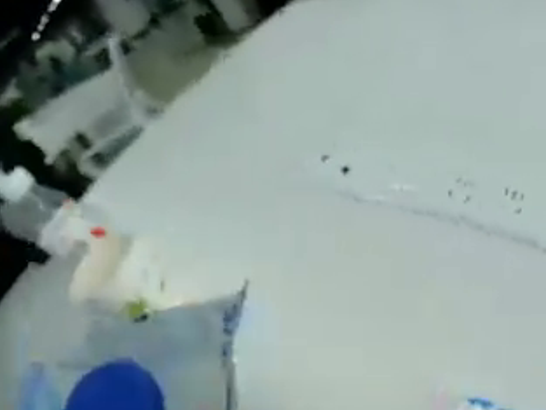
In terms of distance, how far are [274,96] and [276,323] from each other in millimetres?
355

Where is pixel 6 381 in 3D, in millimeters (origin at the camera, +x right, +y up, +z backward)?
(-366, -239, -370)

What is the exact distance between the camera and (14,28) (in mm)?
3287

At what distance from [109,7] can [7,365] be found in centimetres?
457.5

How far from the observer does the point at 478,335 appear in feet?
0.607

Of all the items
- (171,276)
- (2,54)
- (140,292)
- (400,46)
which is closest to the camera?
(140,292)

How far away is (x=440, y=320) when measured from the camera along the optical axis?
0.670ft

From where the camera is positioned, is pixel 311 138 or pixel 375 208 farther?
pixel 311 138

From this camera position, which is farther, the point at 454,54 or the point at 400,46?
the point at 400,46

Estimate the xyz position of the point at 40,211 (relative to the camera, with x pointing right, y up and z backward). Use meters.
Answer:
(-0.206, -0.001, -0.284)

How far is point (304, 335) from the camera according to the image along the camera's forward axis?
0.794 feet

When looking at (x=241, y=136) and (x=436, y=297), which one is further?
(x=241, y=136)

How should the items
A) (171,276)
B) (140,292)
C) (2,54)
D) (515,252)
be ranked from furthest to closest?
(2,54)
(171,276)
(140,292)
(515,252)

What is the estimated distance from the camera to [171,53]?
4260 mm

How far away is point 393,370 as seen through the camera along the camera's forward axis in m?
0.197

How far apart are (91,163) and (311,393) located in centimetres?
148.8

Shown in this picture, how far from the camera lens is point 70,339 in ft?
1.189

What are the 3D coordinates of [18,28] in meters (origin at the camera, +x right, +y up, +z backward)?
(-2.911, 2.275, -3.310)

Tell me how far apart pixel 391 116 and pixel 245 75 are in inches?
13.95

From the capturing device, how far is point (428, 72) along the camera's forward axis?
0.390 metres

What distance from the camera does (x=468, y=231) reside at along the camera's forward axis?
0.237 meters

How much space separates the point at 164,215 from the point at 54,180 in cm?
43.6

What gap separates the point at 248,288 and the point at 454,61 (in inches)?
13.77
